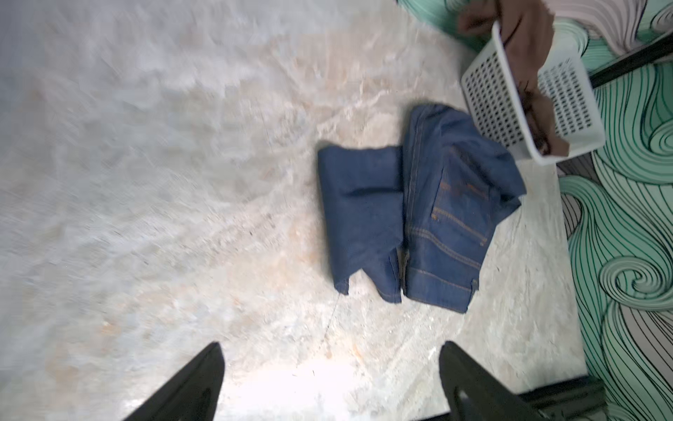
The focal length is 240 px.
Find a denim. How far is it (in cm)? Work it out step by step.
Position in the image: (421, 199)
Endpoints: (404, 292), (431, 104)
Size in the image = sqrt((431 - 404)^2 + (292 - 104)^2) = 190 px
Actual size ≈ 29.3 cm
Distance from the camera = focal length * actual size / size in the image = 240 * 29.3 / 190 = 37.0 cm
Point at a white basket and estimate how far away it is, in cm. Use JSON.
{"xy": [489, 88], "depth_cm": 45.8}
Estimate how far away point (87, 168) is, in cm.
24.0
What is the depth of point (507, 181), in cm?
40.7
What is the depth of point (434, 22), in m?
0.518
